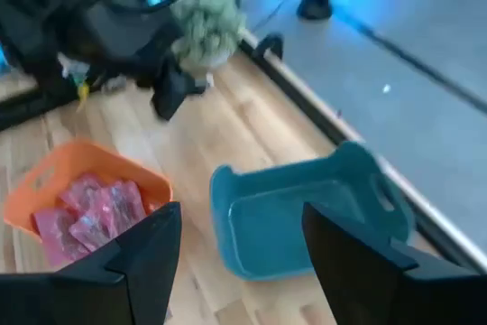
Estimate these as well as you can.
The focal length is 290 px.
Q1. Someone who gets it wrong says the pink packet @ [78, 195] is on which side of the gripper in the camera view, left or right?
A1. Right.

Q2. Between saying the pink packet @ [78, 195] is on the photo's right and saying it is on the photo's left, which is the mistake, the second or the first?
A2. The first.

